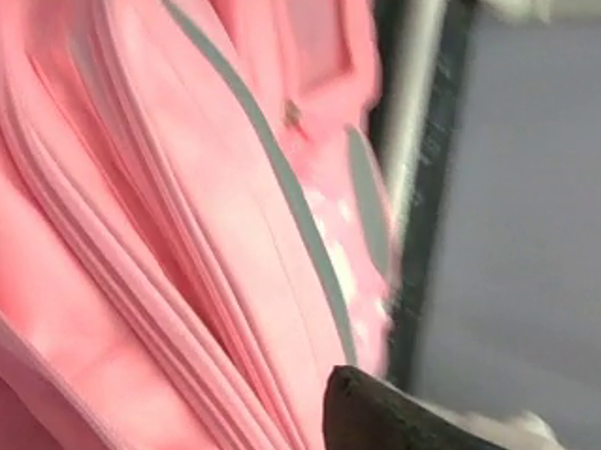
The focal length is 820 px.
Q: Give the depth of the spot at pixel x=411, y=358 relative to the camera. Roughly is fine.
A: ~88cm
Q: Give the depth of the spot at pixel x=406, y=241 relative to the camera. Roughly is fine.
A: ~79cm
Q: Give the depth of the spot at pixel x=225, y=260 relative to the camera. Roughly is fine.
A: ~25cm
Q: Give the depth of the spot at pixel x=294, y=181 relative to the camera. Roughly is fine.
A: ~30cm
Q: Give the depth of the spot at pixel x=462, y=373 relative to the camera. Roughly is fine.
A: ~88cm
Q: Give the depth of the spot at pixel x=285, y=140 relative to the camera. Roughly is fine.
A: ~43cm
